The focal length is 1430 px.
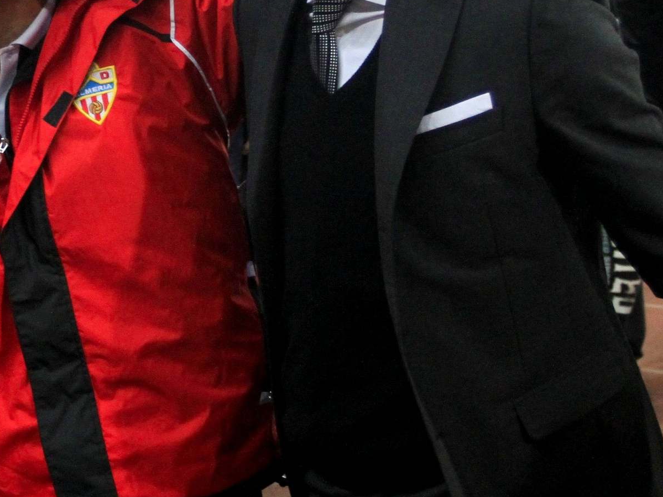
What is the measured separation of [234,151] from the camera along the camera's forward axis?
213 inches

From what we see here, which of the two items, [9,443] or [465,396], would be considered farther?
[9,443]

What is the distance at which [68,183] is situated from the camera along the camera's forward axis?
2.15 metres

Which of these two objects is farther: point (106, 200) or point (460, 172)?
point (106, 200)

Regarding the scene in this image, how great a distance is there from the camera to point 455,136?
1.81 metres

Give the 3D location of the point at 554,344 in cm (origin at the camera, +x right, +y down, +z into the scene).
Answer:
(29, 12, 184)

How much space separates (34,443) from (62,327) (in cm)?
19

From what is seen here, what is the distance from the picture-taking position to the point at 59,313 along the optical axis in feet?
7.04

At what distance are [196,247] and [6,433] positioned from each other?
0.40 meters

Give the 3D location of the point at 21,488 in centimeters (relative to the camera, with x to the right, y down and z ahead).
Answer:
(-47, 36, 219)

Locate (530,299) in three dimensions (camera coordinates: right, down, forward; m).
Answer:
(0.25, 0.07, 1.83)

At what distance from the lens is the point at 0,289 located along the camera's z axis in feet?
7.09

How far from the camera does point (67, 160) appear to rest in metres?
2.17

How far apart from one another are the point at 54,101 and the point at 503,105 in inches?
29.4

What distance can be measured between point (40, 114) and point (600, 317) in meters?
0.90

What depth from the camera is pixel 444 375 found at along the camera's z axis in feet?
5.91

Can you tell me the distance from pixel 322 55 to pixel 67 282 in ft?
1.74

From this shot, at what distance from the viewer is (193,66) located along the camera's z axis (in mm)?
2257

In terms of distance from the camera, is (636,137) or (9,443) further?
(9,443)

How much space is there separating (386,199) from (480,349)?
0.23 metres

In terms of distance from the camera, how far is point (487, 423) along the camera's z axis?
1.80 m
